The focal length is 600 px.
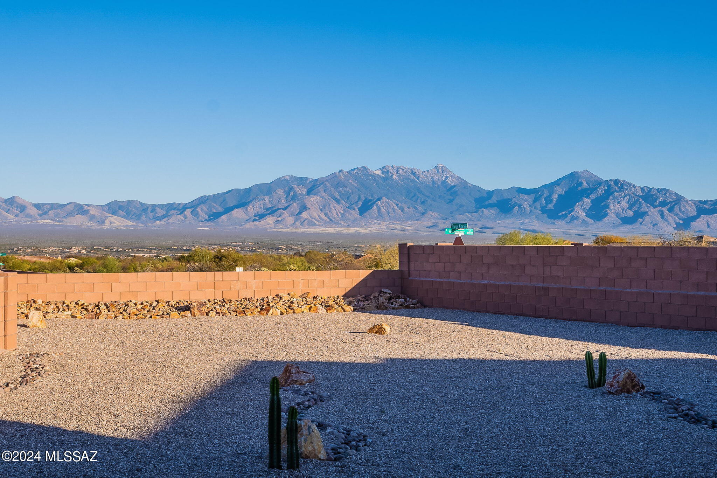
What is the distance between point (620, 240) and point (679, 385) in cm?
3068

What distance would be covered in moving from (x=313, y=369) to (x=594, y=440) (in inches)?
182

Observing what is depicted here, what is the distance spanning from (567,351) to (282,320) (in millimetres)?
7074

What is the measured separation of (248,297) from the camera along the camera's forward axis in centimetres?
1762

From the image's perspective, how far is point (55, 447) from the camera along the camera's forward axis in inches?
230

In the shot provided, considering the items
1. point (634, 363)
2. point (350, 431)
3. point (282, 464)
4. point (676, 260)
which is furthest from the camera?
point (676, 260)

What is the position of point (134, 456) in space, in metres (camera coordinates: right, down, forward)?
(-2.09, 2.02, 5.61)

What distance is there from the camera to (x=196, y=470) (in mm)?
5309

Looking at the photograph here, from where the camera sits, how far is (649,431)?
257 inches

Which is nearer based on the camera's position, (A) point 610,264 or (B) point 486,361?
(B) point 486,361

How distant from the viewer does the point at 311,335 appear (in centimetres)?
1305

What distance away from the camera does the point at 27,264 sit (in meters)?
28.8

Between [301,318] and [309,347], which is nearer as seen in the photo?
[309,347]

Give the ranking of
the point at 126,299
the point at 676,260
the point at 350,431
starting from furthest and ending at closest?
the point at 126,299
the point at 676,260
the point at 350,431

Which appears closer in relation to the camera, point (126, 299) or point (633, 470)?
point (633, 470)

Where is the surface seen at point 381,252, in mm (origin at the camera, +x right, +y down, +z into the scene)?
(1300, 762, 33594)

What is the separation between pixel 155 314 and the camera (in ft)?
51.4

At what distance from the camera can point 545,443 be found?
20.0 ft

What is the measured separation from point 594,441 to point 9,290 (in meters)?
9.45

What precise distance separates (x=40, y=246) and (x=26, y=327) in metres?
67.4

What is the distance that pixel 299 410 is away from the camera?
716cm

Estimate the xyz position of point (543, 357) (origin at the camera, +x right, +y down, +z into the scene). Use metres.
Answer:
(3.29, 2.11, 10.71)

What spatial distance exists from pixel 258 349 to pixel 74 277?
7814 millimetres
